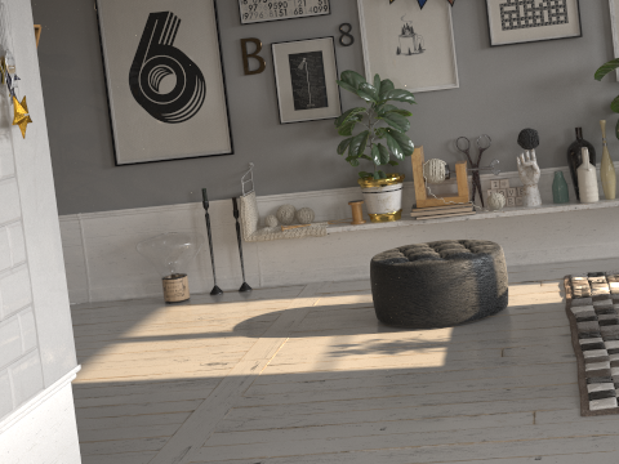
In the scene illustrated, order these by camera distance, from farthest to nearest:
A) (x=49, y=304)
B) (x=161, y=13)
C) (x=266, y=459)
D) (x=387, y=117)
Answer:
1. (x=161, y=13)
2. (x=387, y=117)
3. (x=266, y=459)
4. (x=49, y=304)

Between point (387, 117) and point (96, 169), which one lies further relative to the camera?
point (96, 169)

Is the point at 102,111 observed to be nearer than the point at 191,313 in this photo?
No

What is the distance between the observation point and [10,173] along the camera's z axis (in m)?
3.17

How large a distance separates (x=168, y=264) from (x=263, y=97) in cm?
123

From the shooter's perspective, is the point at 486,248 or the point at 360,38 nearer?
the point at 486,248

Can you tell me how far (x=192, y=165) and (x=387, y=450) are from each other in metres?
3.71

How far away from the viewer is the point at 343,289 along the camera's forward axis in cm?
714

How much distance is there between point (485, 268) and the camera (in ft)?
19.3

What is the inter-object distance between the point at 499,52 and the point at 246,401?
3103mm

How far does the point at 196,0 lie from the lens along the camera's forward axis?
24.1ft

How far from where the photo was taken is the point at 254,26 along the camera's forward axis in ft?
24.0

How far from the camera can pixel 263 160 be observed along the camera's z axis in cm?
746

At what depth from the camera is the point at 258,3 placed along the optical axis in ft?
23.8

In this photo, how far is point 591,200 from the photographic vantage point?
681cm

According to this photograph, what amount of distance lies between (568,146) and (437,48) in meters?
1.03

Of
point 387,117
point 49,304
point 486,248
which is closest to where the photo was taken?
point 49,304

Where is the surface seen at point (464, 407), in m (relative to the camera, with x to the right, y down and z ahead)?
(0.61, 0.69, 4.56)

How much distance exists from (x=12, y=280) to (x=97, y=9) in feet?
15.3

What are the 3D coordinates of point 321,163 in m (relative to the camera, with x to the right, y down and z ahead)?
(0.08, -0.45, 7.39)

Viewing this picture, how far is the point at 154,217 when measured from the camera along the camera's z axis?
7.66m

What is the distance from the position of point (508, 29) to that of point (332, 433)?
3450 millimetres

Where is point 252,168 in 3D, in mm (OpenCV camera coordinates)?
(-373, -419, 7479)
